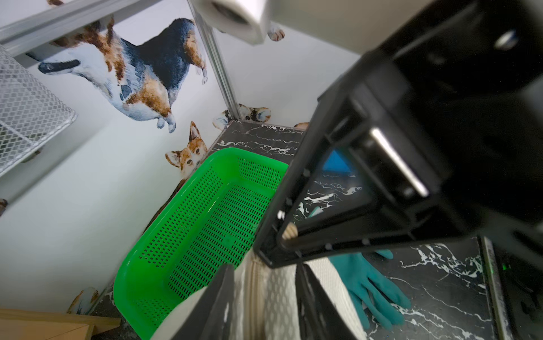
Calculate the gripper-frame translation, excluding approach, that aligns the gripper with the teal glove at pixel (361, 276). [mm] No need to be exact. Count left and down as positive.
-180, 247

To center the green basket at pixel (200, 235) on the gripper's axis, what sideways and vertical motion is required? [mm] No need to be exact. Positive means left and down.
163, 275

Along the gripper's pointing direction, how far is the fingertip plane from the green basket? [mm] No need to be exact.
292

